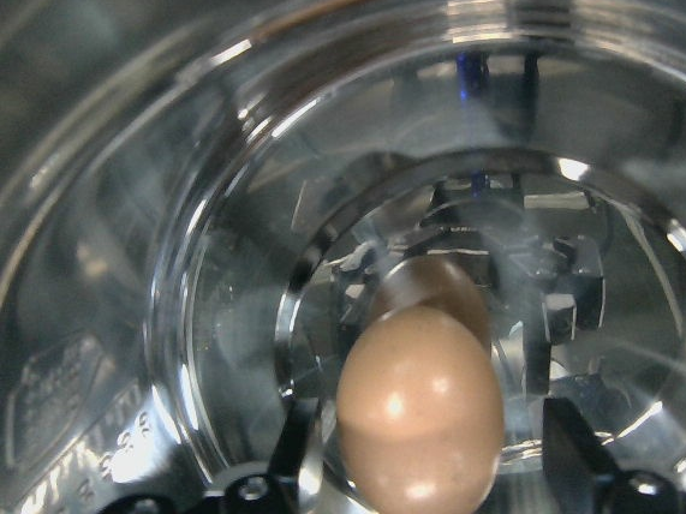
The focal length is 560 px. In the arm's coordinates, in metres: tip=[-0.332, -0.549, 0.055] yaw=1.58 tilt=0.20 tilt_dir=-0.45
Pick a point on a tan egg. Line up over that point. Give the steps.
Tan egg: at (418, 411)
Going straight down, the gripper lands at: (431, 387)
Offset right in the picture ~ -0.002 m
Offset up in the picture ~ 0.028 m, ignoring height (the point only appears below the landing spot because of the viewpoint)
Picture right, in the arm's axes = (cos(yaw), sin(yaw)) = (cos(1.58), sin(1.58)) = (-0.009, 1.000)
Picture up, in the arm's axes = (-sin(yaw), cos(yaw)) = (-1.000, -0.009)
Move = offset right * picture right + offset up * picture up = -0.002 * (-0.009, 1.000) + 0.028 * (-1.000, -0.009) = (-0.028, -0.002) m
Target = tip + move = (-0.332, -0.549) + (-0.028, -0.002) = (-0.360, -0.551) m
Distance to move = sqrt((-0.028)**2 + (-0.002)**2) = 0.028 m
Lined up before moving (within 0.02 m)? 0.028 >= 0.02, so no
